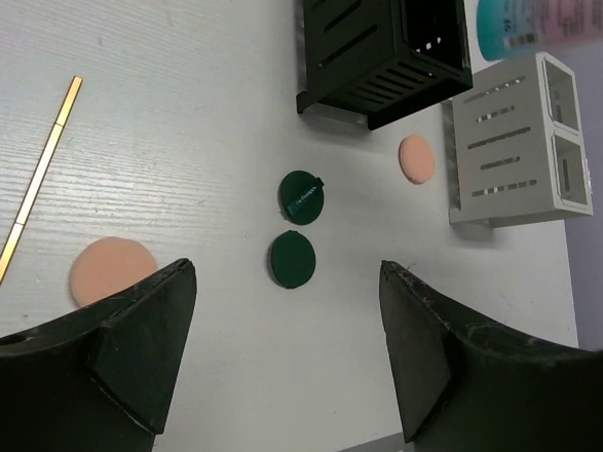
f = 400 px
What depth would a depth sensor at the camera report for the surface at (102, 367)? Roughly 3.2 inches
How far are the surface at (345, 67) and the surface at (238, 254) from each other? Roughly 7.4 inches
Which is further off, the surface at (347, 176) or the surface at (203, 196)? The surface at (347, 176)
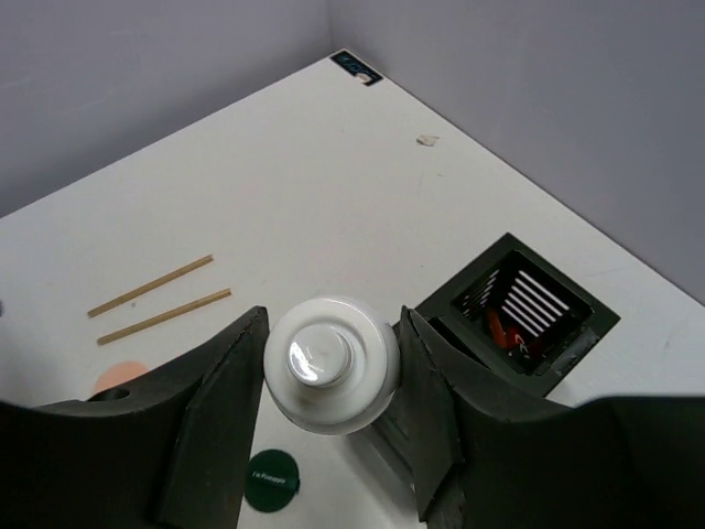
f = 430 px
What depth would a depth sensor at the camera report for the surface at (33, 127)? Roughly 22.9 inches
How far are the surface at (171, 89) and the surface at (405, 289) from each other? Roughly 19.2 inches
Which is further off, the surface at (171, 89) or the surface at (323, 390)? The surface at (171, 89)
